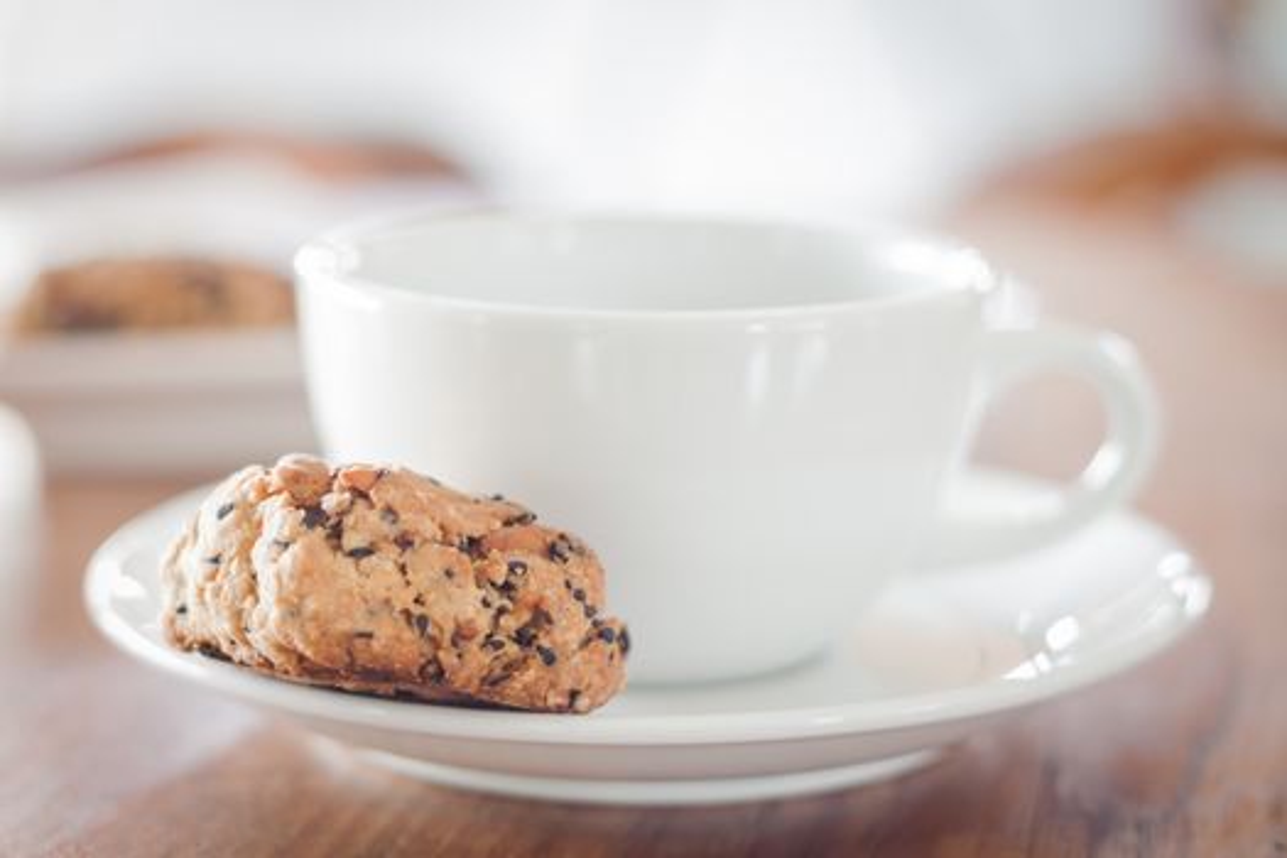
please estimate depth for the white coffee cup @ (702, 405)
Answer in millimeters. 369 millimeters
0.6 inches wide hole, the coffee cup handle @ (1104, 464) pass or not no
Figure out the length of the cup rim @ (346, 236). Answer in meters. 0.100 meters
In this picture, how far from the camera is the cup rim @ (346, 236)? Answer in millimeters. 415 millimeters
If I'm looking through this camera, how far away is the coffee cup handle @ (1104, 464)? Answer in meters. 0.421 meters
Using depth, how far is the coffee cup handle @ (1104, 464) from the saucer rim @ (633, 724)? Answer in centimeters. 11.6 centimeters
